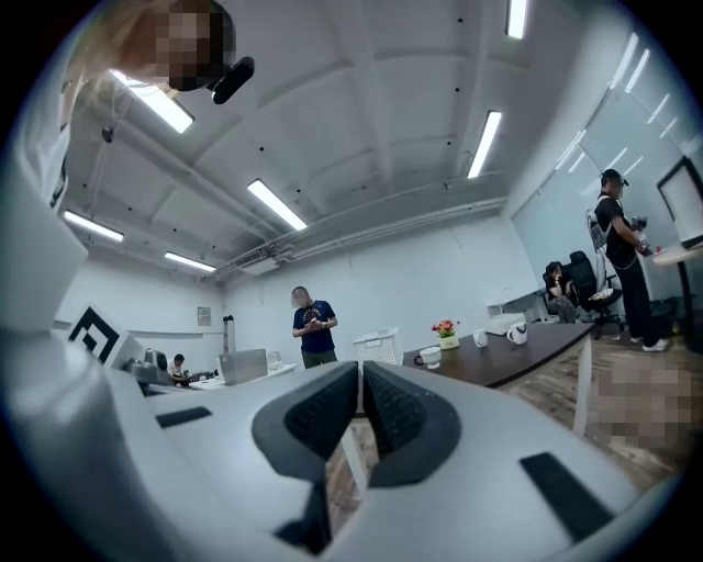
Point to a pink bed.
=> Not found.
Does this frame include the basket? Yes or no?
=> Yes.
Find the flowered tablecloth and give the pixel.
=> Not found.
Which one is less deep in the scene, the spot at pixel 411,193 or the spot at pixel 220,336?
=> The spot at pixel 411,193.
